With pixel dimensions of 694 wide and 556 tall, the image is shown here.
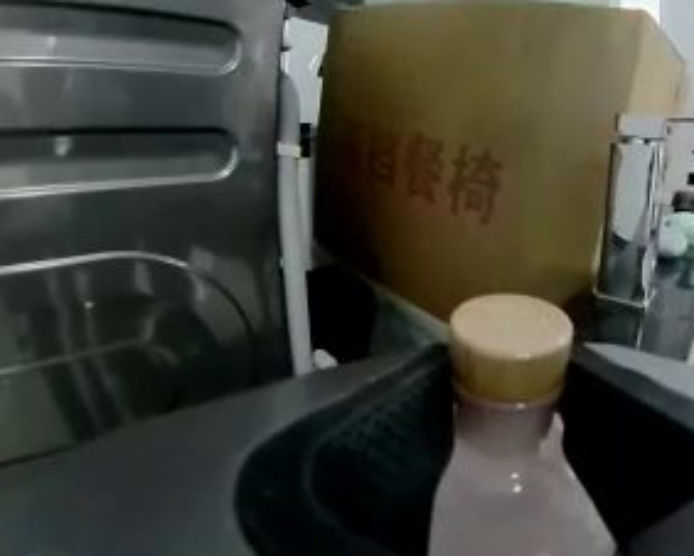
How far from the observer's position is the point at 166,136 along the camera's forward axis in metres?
0.318

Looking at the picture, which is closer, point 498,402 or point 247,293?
point 498,402

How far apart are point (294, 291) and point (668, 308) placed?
1.265 ft

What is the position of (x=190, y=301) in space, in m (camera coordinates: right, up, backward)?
(-0.148, -0.025, -0.383)

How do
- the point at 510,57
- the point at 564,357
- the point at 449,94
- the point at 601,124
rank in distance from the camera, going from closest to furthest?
1. the point at 564,357
2. the point at 601,124
3. the point at 510,57
4. the point at 449,94

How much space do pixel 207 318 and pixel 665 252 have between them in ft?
1.682

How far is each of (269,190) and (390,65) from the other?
0.866ft

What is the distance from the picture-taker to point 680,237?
1.099 feet

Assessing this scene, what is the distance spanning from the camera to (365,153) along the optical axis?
1.888 feet

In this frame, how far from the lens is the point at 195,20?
0.288 meters

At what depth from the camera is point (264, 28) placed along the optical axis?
319mm

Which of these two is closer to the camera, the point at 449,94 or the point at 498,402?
the point at 498,402

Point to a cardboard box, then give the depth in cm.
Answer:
(483, 148), 39.2 cm

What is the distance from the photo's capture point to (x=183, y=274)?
0.370m

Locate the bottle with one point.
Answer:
(515, 535)

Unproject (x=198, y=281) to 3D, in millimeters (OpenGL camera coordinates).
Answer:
(-141, -7, -381)

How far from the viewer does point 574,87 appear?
287 millimetres

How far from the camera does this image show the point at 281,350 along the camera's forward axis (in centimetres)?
46.3

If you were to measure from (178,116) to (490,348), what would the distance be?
12.88 inches
